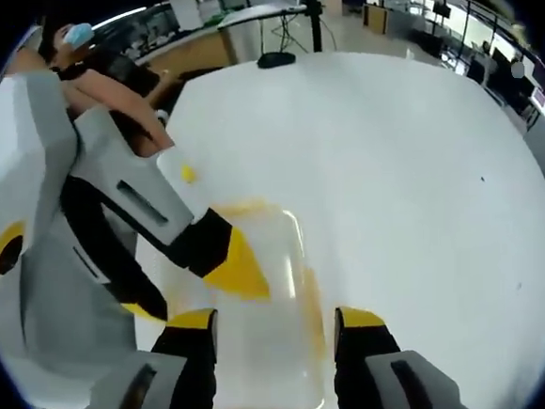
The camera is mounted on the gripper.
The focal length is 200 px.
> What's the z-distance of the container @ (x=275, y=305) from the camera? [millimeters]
186 mm.
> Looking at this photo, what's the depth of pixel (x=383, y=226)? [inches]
8.1 in.
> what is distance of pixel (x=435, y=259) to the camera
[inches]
6.8 in.
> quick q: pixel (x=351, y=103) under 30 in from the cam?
Yes.
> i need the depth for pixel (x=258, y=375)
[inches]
5.9 in.
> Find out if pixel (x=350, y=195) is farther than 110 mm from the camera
Yes.
